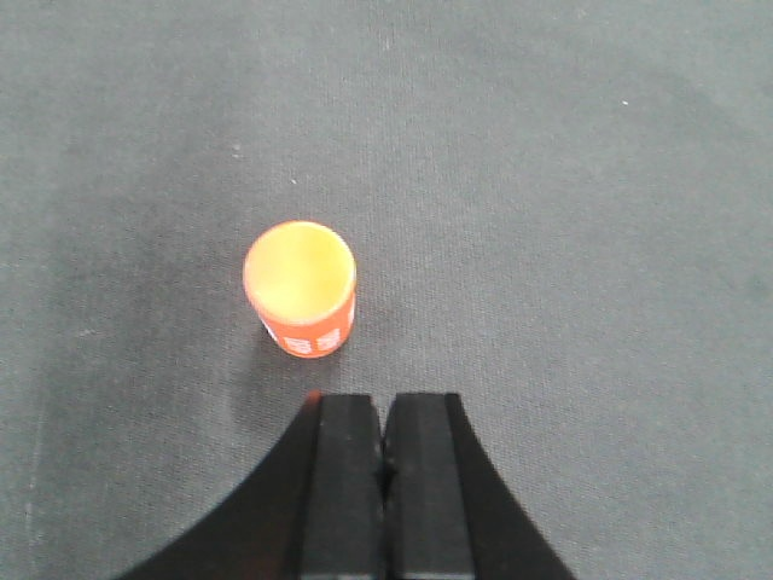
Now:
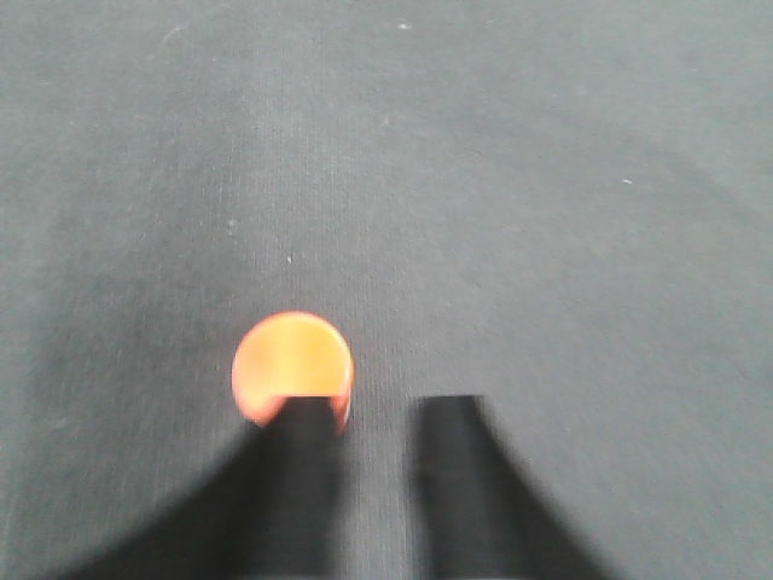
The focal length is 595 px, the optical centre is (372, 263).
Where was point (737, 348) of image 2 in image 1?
[725, 261]
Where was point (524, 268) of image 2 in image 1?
[522, 188]
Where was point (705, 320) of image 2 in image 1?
[696, 235]
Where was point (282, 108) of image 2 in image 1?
[284, 33]
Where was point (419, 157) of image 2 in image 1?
[420, 81]
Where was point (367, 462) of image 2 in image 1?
[371, 367]
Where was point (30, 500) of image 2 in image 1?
[58, 403]
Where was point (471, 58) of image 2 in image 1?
out of view
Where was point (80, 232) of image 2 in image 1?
[92, 156]
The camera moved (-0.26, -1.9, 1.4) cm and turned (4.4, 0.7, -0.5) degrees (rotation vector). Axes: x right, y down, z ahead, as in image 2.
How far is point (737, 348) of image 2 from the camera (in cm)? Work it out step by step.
In image 1: (725, 261)
Lens distortion: small
Corrected for the turn = (725, 261) rotated by (-4.4, -0.7, 0.5) degrees = (716, 310)
Parallax in y = 310 - 348 = -38 px
Pixels from centre = 310 - 263 = 47 px
Depth = (focal length * move down - pixels from centre * move ahead) / parallax = (595 * (-1.9) - 47 * 1.4) / (-38) = (-1130.5 - 65.8) / (-38) = -1196.3 / (-38) = 31.5 cm
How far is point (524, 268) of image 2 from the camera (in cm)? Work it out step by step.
In image 1: (522, 188)
Lens distortion: small
Corrected for the turn = (522, 188) rotated by (-4.4, -0.7, 0.5) degrees = (514, 235)
Parallax in y = 235 - 268 = -33 px
Pixels from centre = 235 - 263 = -28 px
Depth = (focal length * move down - pixels from centre * move ahead) / parallax = (595 * (-1.9) - (-28) * 1.4) / (-33) = (-1130.5 - (-39.2)) / (-33) = -1091.3 / (-33) = 33.1 cm
